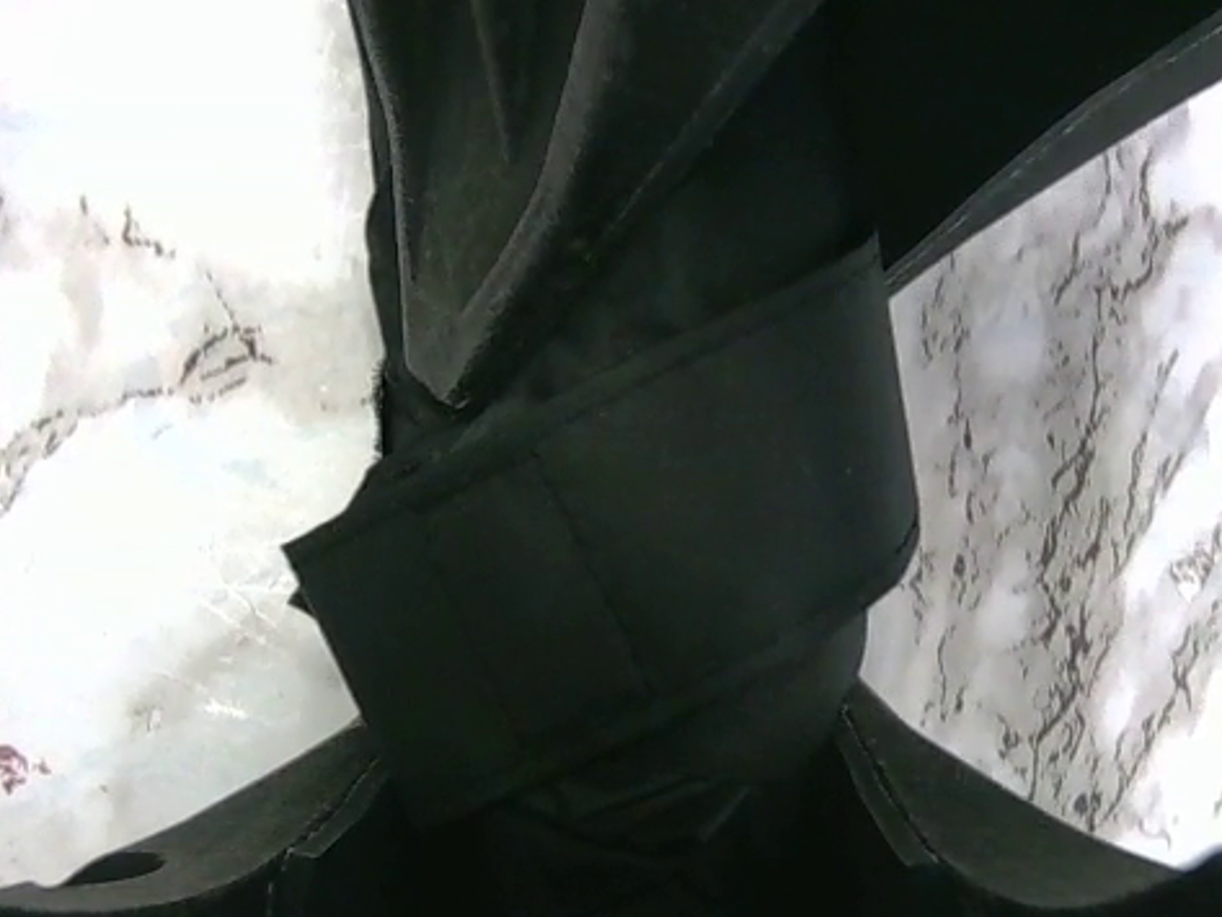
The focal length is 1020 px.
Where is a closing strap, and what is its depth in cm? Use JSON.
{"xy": [530, 595], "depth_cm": 9.2}
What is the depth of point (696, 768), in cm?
9.5
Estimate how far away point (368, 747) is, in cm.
10.3
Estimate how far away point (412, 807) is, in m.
0.097
